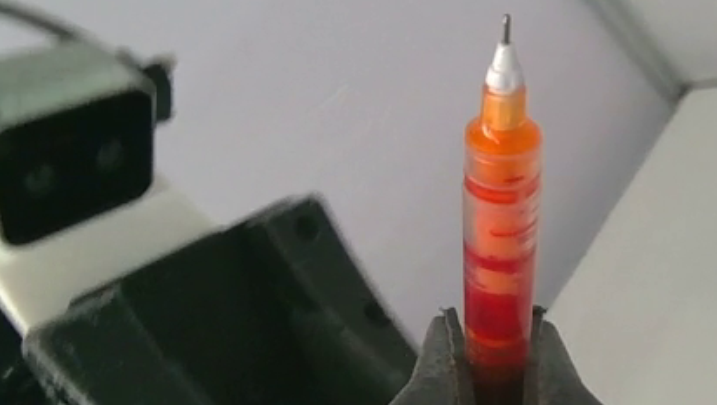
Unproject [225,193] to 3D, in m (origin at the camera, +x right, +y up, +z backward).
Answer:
(-0.123, 0.007, -0.767)

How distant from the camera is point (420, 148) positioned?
2.758ft

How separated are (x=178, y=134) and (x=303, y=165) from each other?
0.122 m

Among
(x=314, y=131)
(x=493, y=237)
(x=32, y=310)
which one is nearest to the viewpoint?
(x=493, y=237)

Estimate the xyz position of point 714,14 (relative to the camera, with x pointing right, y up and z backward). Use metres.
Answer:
(0.404, 0.217, -0.808)

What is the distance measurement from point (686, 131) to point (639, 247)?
17.7 centimetres

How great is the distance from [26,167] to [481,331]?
13.1 cm

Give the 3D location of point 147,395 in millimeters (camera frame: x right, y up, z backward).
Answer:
(-47, -45, -183)

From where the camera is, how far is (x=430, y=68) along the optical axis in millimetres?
841

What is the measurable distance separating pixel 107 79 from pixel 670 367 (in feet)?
1.920

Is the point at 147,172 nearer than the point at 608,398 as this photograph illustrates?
Yes

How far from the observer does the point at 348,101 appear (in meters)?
0.808

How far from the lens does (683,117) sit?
882 mm

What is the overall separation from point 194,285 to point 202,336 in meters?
0.014

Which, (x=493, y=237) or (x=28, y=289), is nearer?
(x=493, y=237)

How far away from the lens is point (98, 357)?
186mm

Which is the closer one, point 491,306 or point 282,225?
point 491,306

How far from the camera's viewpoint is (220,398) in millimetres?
205

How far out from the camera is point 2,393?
0.265 meters

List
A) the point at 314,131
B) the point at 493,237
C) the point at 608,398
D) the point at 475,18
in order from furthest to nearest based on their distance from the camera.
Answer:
the point at 475,18
the point at 314,131
the point at 608,398
the point at 493,237

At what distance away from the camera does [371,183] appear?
0.822m

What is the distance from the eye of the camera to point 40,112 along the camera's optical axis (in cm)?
18.9
